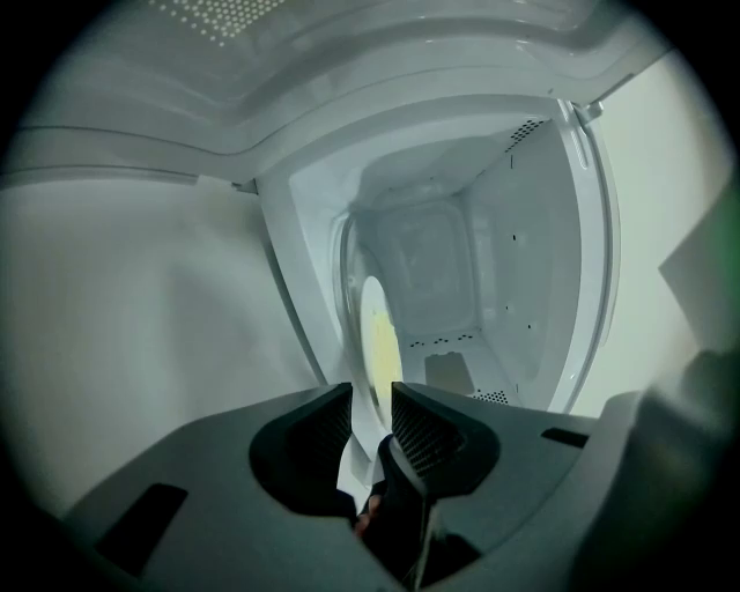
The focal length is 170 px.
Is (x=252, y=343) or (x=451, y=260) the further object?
(x=451, y=260)

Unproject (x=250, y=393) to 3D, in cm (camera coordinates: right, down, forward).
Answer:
(-7.2, 5.8, 8.5)

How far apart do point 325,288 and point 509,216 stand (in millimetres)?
233

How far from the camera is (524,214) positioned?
0.469ft

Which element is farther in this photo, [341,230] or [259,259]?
[341,230]

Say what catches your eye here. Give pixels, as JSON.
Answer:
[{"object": "plate", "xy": [376, 339]}]

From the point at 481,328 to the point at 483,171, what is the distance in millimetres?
289

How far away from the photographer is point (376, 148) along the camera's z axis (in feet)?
0.300

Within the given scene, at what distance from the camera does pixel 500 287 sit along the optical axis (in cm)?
24.8

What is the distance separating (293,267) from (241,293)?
3.8cm

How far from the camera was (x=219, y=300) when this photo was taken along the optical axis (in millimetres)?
82

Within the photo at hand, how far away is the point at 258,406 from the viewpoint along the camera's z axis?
0.060 meters

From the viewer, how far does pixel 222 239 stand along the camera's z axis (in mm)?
88

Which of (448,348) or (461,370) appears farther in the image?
(448,348)

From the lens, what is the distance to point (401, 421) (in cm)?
8.6

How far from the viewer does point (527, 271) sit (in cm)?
17.2

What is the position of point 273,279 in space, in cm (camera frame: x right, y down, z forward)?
(-7.5, -1.4, 12.5)

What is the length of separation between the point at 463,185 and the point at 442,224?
8.9 cm
